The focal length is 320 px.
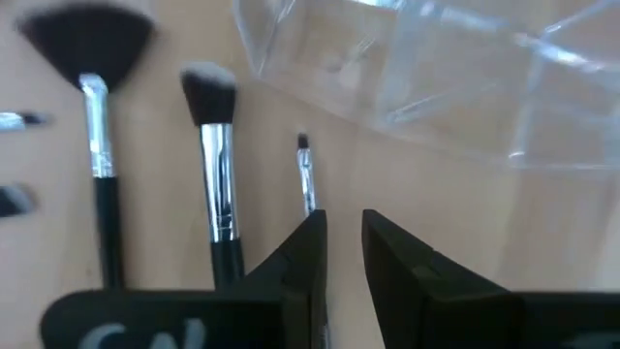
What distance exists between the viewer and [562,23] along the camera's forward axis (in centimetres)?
15.3

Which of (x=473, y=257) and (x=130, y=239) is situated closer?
(x=130, y=239)

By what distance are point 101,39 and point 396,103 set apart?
0.409ft

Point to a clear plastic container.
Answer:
(437, 79)

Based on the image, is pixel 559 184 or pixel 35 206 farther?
pixel 559 184

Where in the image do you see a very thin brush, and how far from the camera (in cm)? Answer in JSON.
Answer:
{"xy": [305, 170], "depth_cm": 13.5}

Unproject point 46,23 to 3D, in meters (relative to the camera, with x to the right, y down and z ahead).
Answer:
(-0.101, -0.058, 0.119)

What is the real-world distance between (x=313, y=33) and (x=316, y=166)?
0.188ft

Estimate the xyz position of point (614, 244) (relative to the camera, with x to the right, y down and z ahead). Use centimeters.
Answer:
(15.7, 3.6, 16.0)

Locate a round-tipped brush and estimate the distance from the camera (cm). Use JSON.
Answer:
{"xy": [209, 92], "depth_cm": 12.8}

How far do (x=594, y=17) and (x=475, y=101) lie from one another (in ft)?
0.257

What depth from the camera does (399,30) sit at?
0.141 metres

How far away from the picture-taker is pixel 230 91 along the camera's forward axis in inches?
5.11

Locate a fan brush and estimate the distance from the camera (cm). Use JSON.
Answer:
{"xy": [87, 44], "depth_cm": 12.2}

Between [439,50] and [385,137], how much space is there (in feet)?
0.156

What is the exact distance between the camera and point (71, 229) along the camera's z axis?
0.401ft

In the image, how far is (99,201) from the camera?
0.396ft

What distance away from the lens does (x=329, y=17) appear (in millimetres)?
136

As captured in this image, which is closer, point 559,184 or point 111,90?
point 111,90

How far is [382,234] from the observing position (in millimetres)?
83

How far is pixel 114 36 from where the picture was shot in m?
0.123
